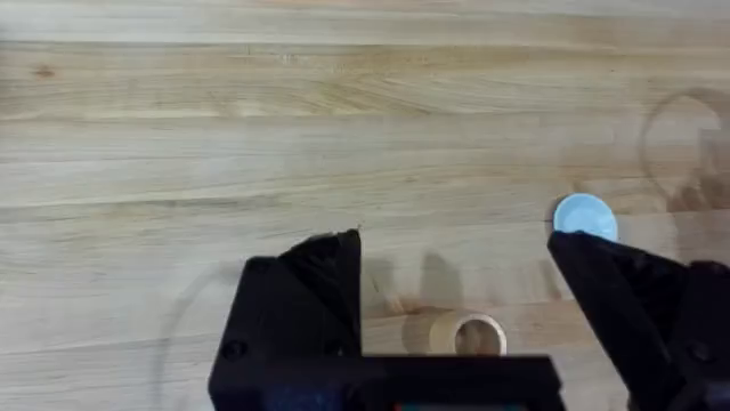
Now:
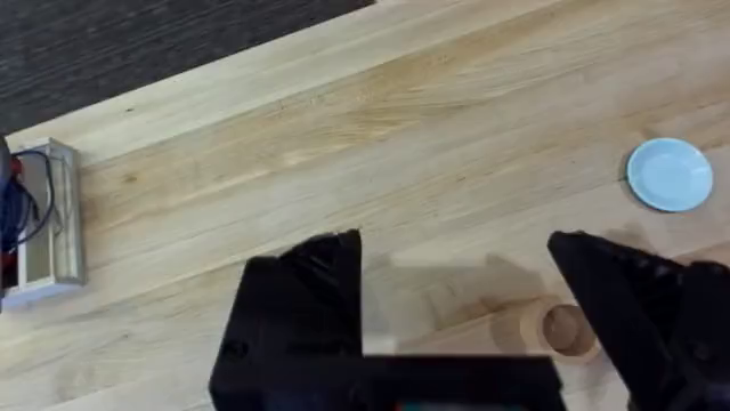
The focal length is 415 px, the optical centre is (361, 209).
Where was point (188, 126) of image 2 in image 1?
[135, 36]
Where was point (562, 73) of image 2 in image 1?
[523, 111]
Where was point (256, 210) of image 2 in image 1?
[192, 151]
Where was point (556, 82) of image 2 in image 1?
[515, 117]
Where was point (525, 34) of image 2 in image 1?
[500, 65]
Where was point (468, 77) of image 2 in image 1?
[441, 86]
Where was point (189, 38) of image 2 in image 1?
out of view
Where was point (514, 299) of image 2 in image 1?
[432, 306]
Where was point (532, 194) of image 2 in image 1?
[470, 213]
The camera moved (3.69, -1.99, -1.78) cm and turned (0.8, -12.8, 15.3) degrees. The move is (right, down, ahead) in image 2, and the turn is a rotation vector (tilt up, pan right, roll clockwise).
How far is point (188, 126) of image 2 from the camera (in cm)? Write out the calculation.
Same point in image 1: (135, 36)
Lens distortion: small
Without the rotation = (135, 36) rotated by (-0.8, 12.8, -15.3) degrees = (212, 106)
Parallax in x = 212 - 188 = 24 px
Pixels from centre = 212 - 361 = -149 px
Depth = (focal length × move right - pixels from centre × move ahead) / parallax = (415 × 3.69 - (-149) × (-1.78)) / 24 = (1531.35 - 265.22) / 24 = 1266.13 / 24 = 52.8 cm
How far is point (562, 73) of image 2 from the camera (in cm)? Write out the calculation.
Same point in image 1: (523, 111)
Lens distortion: small
Without the rotation = (523, 111) rotated by (-0.8, 12.8, -15.3) degrees = (603, 49)
Parallax in x = 603 - 562 = 41 px
Pixels from centre = 603 - 361 = 242 px
Depth = (focal length × move right - pixels from centre × move ahead) / parallax = (415 × 3.69 - 242 × (-1.78)) / 41 = (1531.35 - (-430.76)) / 41 = 1962.11 / 41 = 47.9 cm
